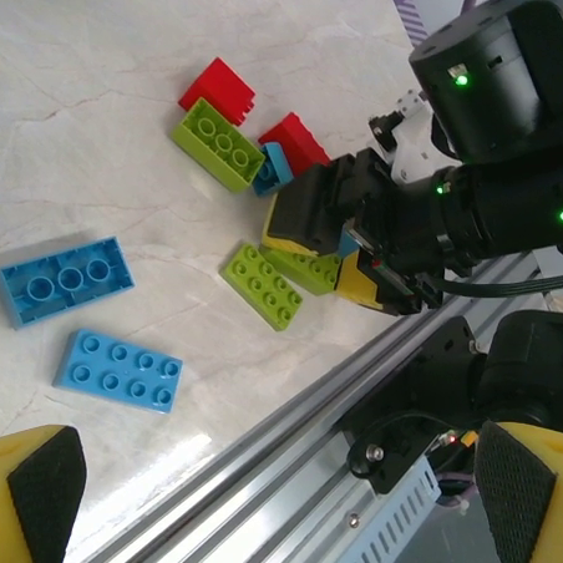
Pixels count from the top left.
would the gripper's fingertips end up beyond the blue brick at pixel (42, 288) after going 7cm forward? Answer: No.
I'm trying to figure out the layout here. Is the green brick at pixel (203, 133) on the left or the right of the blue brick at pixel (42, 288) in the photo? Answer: Right.
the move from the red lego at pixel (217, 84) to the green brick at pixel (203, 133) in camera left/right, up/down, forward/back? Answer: 0.9cm left, 3.7cm down, 0.7cm back.
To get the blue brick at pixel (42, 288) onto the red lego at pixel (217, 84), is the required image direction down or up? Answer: Up.
